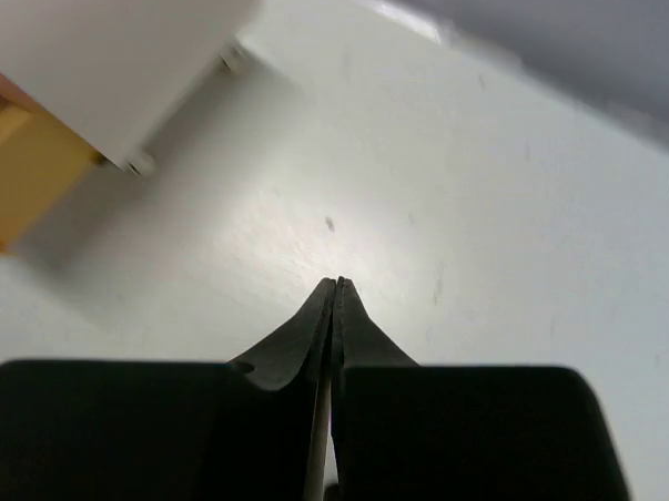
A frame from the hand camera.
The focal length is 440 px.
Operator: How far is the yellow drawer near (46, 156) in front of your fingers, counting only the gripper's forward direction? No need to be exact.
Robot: 108 millimeters
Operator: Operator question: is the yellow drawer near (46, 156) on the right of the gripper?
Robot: No
